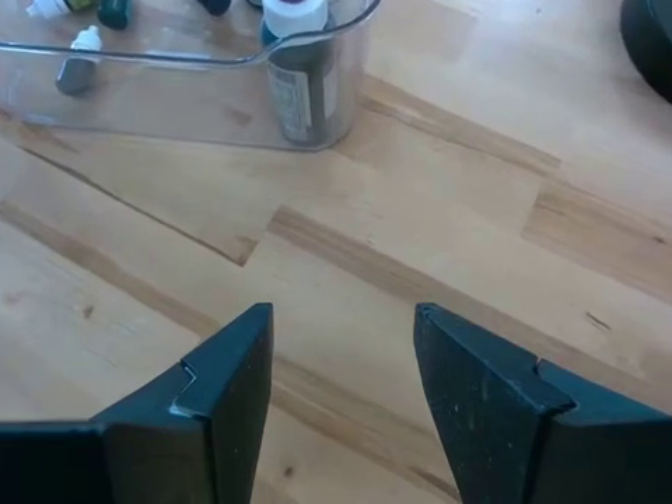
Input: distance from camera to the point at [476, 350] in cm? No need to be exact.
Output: 8
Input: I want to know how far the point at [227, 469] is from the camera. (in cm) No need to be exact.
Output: 7
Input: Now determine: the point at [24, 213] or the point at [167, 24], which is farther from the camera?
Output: point at [167, 24]
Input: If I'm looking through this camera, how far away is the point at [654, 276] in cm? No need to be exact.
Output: 25
